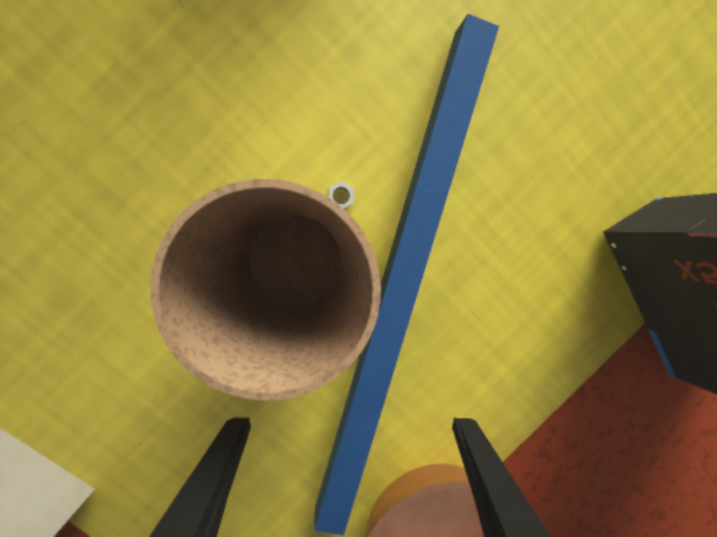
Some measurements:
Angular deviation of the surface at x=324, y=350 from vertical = 2 degrees
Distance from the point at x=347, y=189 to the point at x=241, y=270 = 2.0 inches
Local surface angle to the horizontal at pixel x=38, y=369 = 0 degrees
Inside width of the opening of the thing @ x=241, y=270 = 1.6 inches
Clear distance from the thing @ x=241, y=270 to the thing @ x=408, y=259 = 0.6 inches
